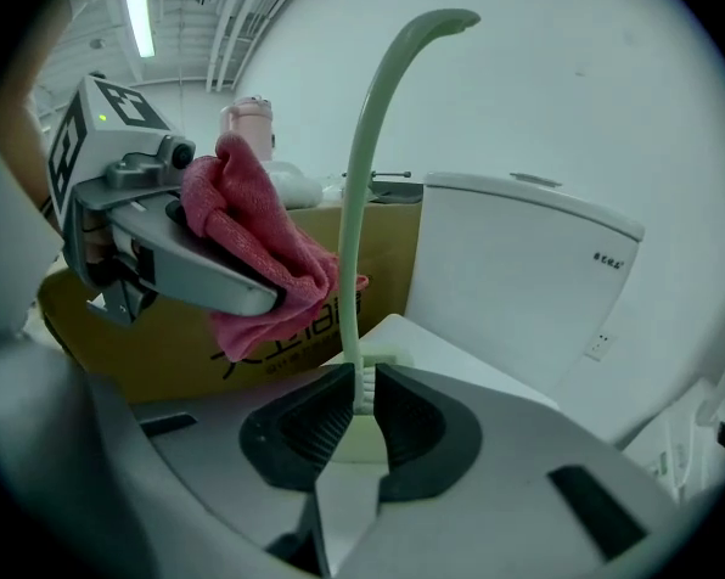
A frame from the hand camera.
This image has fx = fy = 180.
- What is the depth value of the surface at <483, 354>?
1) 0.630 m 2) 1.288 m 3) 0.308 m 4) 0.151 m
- 3) 0.308 m
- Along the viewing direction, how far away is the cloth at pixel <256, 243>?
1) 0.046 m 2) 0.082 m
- 2) 0.082 m
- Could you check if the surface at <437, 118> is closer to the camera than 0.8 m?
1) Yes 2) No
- 1) Yes
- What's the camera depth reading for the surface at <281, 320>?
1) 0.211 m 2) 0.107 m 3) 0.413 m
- 2) 0.107 m
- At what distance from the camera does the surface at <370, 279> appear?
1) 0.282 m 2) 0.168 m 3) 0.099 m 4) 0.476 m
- 4) 0.476 m
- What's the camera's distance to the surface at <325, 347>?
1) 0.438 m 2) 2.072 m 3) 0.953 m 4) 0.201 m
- 1) 0.438 m
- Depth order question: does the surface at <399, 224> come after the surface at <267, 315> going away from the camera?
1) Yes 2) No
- 1) Yes
